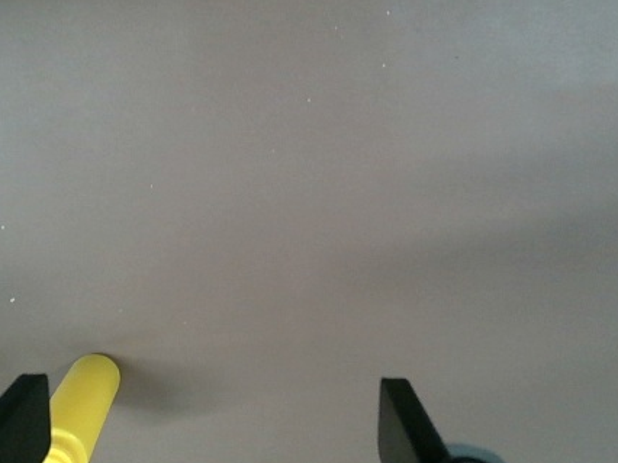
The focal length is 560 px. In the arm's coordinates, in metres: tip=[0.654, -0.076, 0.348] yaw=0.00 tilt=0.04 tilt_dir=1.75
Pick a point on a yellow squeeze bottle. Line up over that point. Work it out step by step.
Yellow squeeze bottle: at (81, 401)
Where the gripper would land: (244, 221)
Gap right in the image ~ -0.130 m
Gap up in the image ~ -0.132 m
Image right, in the arm's axes = (cos(yaw), sin(yaw)) = (cos(0.00), sin(0.00)) = (1.000, 0.000)
Image up, in the arm's axes = (-sin(yaw), cos(yaw)) = (0.000, 1.000)
Move = gap right * image right + gap up * image up = -0.130 * (1.000, 0.000) + (-0.132) * (0.000, 1.000) = (-0.130, -0.132) m
New position = tip + move = (0.654, -0.076) + (-0.130, -0.132) = (0.524, -0.208) m
Length of the move = sqrt((-0.130)**2 + (-0.132)**2) = 0.185 m
Already lined up (within 0.02 m)? 0.185 >= 0.02, so no
